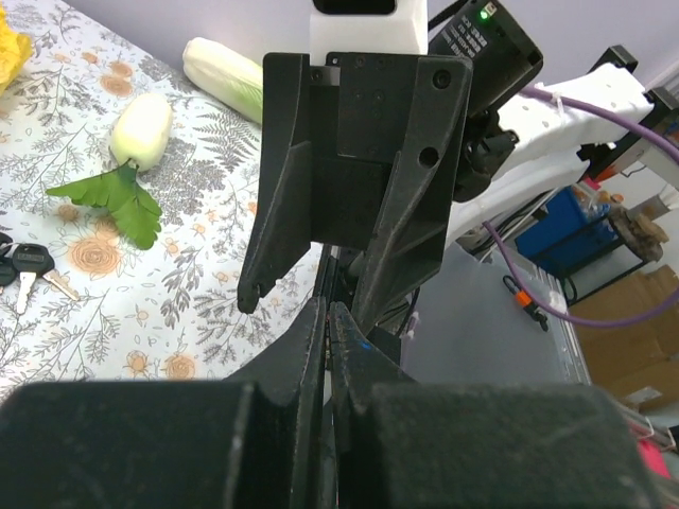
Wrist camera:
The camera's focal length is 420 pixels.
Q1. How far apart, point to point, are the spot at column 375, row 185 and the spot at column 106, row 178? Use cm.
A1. 33.7

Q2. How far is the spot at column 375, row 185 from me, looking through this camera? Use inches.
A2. 8.4

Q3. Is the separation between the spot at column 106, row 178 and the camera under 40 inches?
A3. yes

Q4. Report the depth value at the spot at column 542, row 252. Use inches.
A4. 97.9

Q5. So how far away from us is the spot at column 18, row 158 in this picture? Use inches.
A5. 16.7

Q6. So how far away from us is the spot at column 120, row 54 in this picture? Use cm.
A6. 59.8

